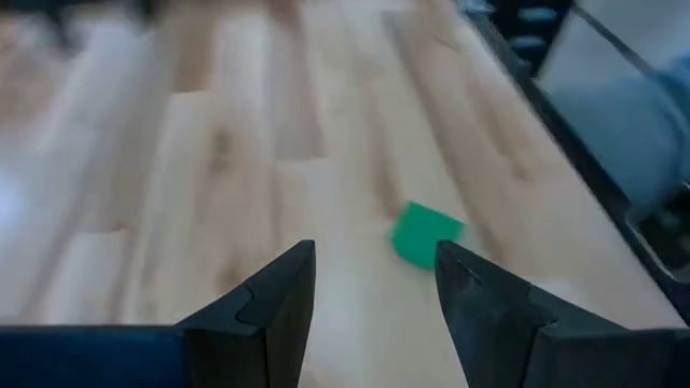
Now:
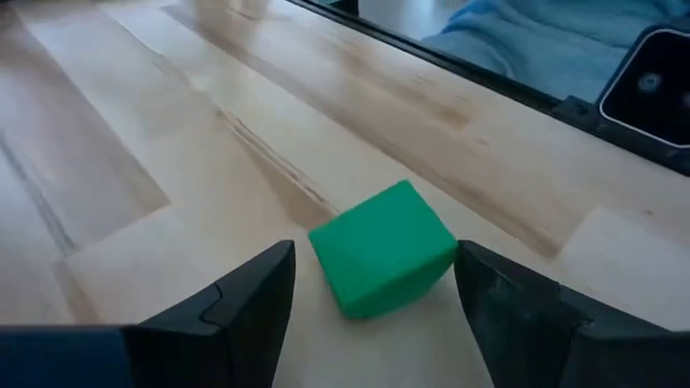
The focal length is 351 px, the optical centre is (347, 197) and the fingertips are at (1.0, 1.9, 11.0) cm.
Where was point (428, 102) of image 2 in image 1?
[513, 157]
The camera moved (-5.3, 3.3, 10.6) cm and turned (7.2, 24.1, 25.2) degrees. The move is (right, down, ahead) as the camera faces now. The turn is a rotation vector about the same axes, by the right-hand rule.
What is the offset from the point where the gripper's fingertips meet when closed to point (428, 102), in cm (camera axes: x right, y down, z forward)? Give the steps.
Same point in image 1: (513, 157)
Lens distortion: small
Without the rotation = (513, 157) rotated by (-7.2, -24.1, -25.2) degrees = (338, 172)
Parallax in x = 338 − 428 = -90 px
Pixels from centre = 338 − 347 = -9 px
Depth = (focal length × move right − pixels from centre × move ahead) / parallax = (351 × (-5.3) − (-9) × 10.6) / (-90) = (-1860.3 − (-95.4)) / (-90) = -1764.9 / (-90) = 19.6 cm
Right of the camera = (x − centre x) × depth / focal length = (428 − 347) × 19.6 / 351 = 4.5 cm
Down from the camera = (y − centre y) × depth / focal length = (102 − 197) × 19.6 / 351 = -5.3 cm
Offset = (right, down, depth) − fingertips = (4.5, -5.3, 19.6) − (1.0, 1.9, 11.0) = (3.5, -7.2, 8.6) cm
Between the fingers? no
